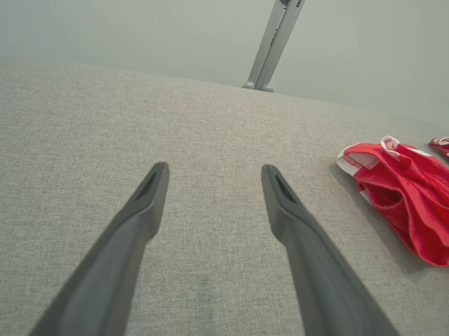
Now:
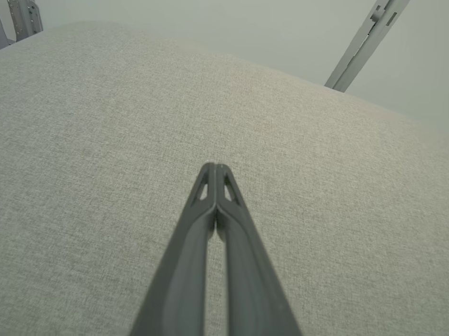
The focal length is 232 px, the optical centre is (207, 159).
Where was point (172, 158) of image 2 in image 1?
[9, 271]
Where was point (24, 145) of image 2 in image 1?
out of view
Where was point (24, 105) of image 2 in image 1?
out of view
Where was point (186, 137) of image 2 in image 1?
[35, 227]
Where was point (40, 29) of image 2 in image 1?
out of view
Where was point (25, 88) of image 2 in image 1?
out of view
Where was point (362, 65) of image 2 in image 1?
[280, 51]
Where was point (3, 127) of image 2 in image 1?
out of view
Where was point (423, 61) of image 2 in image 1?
[336, 37]
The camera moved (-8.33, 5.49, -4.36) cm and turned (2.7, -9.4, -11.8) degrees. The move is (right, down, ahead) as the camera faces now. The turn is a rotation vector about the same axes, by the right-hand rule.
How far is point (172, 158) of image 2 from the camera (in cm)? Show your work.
Match in image 1: (9, 271)
Lens distortion: too large to triangulate
Estimated depth ≈ 20.1 cm
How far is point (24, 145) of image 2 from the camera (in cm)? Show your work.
Match in image 1: out of view, so can't triangulate
Estimated depth ≈ 17.9 cm
